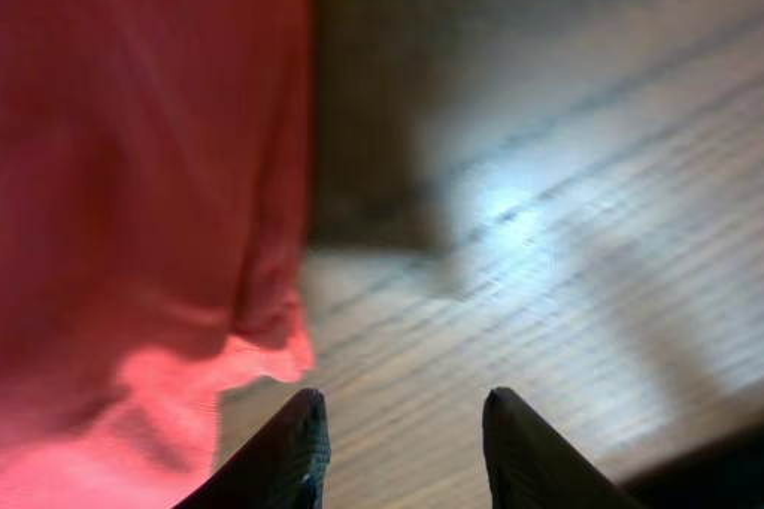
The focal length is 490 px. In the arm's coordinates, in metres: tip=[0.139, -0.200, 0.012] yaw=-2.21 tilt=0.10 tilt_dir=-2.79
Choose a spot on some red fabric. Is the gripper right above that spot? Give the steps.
Red fabric: at (115, 78)
Going straight down, the gripper lands at: (393, 329)
Offset right in the image ~ -0.041 m
Offset up in the image ~ 0.062 m
Image right, in the arm's axes = (cos(yaw), sin(yaw)) = (cos(-2.21), sin(-2.21)) = (-0.597, -0.803)
Image up, in the arm's axes = (-sin(yaw), cos(yaw)) = (0.803, -0.597)
Move = offset right * image right + offset up * image up = -0.041 * (-0.597, -0.803) + 0.062 * (0.803, -0.597) = (0.074, -0.004) m
Goal = tip + move = (0.139, -0.200) + (0.074, -0.004) = (0.213, -0.204) m
Distance to move = sqrt(0.074**2 + (-0.004)**2) = 0.074 m
Lined up (within 0.02 m)? 0.074 >= 0.02, so no
